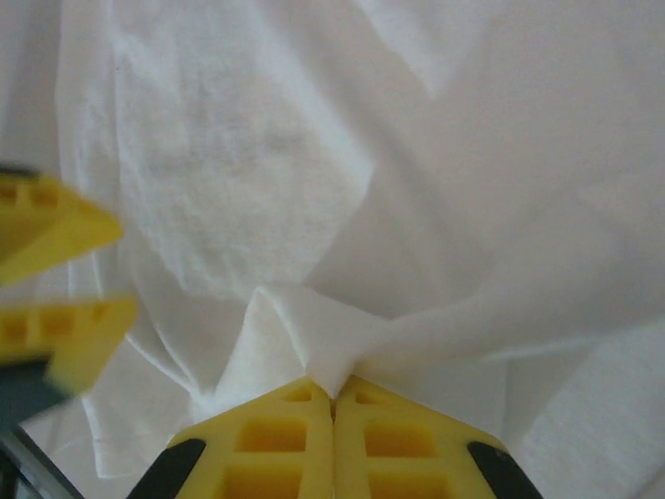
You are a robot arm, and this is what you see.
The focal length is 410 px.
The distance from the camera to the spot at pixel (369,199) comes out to 17.9cm.
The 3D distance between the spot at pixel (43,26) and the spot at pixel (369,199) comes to 30.9cm.
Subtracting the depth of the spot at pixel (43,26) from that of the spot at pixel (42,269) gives -12.6cm.
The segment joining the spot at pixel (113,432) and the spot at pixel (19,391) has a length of 18.0cm.
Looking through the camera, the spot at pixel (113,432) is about 28.0cm away.
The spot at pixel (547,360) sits 14.6cm from the camera.
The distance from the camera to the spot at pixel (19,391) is 12.8cm.
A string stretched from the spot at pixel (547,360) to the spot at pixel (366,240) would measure 8.4cm.
